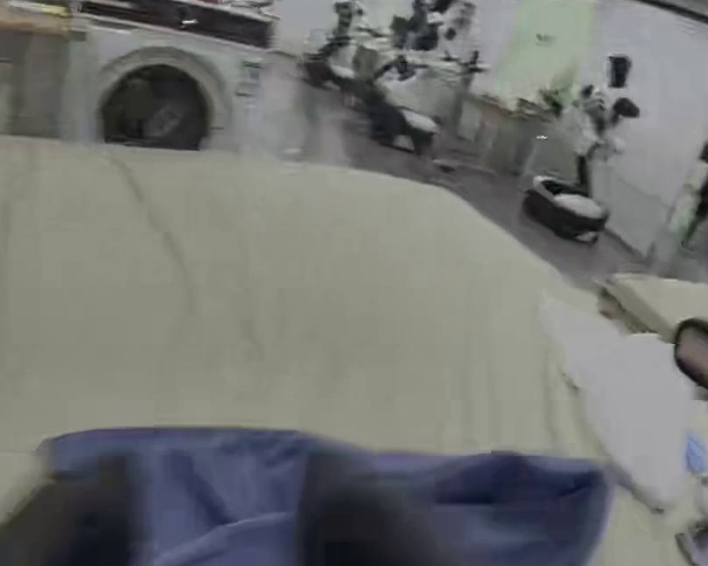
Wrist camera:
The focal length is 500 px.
Prompt: Depth reading at the surface at <220, 507>, in centimeters? No need to be exact. Number only.
Response: 33

Prompt: please estimate depth for the surface at <220, 35>
Report lengths in centimeters. No need to be exact. Number only.
Response: 127

Prompt: What is the depth value of the surface at <218, 430>, in centimeters? No need to be exact. Number only.
Response: 38

Prompt: What distance separates the surface at <561, 110> from the camera, in centimeters? No need to be exact. Number only.
Response: 388

Prompt: Is the surface at <296, 394> further back in the scene than the surface at <621, 476>? Write 1 for yes and 0 for no.
Response: 0

Prompt: Looking at this photo, what's the depth of the surface at <341, 4>, in centimeters? No need to be exact. Number only.
Response: 625

